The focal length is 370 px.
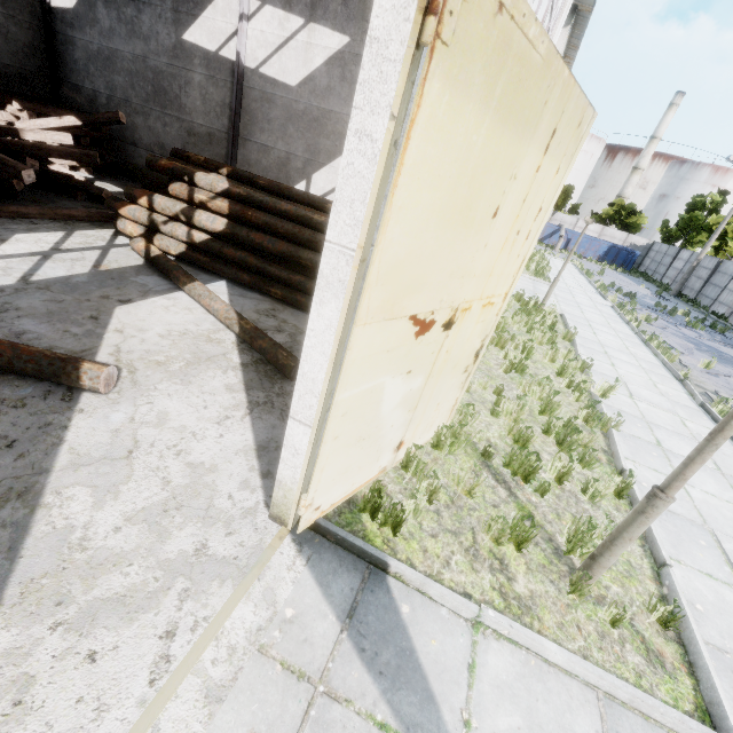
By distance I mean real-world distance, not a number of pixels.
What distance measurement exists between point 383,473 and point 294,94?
11.3 m

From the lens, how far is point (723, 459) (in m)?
6.93

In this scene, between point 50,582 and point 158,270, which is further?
point 158,270

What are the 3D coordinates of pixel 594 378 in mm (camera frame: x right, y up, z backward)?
(5587, -294, -8961)

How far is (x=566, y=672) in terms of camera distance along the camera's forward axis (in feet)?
9.69

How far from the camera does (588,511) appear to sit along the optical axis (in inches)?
185

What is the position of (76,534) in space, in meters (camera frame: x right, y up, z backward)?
(-2.20, -1.27, -2.78)

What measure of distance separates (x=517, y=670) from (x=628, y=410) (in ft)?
22.2

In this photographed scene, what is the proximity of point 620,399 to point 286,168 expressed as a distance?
36.7 ft

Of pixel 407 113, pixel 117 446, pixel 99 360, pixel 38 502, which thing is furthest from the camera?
pixel 99 360

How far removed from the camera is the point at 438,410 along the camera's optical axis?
4.46m

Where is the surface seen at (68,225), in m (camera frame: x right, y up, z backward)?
(-6.63, 3.14, -8.15)

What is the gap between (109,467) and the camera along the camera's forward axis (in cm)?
332

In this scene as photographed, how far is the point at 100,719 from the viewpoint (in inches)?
79.0

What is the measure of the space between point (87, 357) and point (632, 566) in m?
6.86

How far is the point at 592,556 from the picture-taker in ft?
11.8

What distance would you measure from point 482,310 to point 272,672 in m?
3.49

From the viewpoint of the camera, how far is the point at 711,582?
4.21 metres

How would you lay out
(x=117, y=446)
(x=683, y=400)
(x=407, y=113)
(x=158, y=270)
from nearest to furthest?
(x=407, y=113)
(x=117, y=446)
(x=158, y=270)
(x=683, y=400)

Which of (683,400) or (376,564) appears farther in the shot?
(683,400)

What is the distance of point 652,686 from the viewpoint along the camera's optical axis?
3039 mm

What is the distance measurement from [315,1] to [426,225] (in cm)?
1137

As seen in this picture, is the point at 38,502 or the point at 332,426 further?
the point at 38,502
